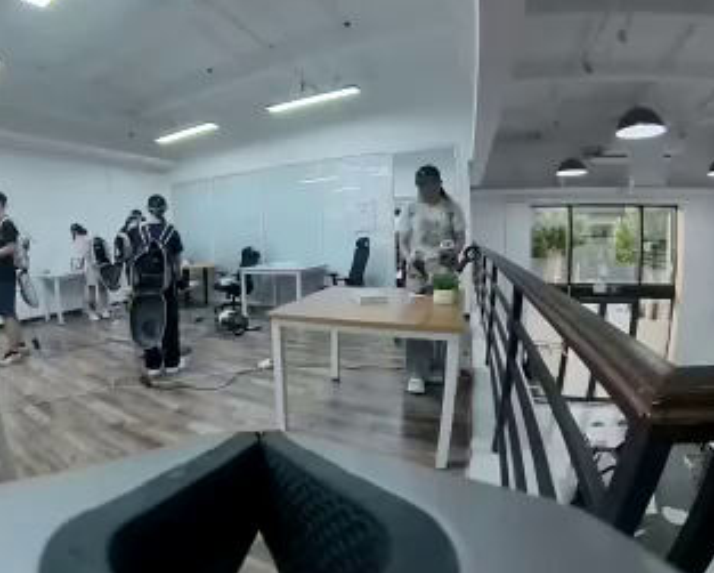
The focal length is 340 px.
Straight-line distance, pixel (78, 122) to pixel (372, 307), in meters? 5.481 meters
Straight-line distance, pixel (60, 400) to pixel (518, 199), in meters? 8.144 meters
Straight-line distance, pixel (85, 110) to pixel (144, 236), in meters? 3.788 meters
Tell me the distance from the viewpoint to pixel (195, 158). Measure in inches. 229.8 inches
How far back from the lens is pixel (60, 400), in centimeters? 192.2 centimeters
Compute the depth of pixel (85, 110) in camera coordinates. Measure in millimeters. 3971 millimeters
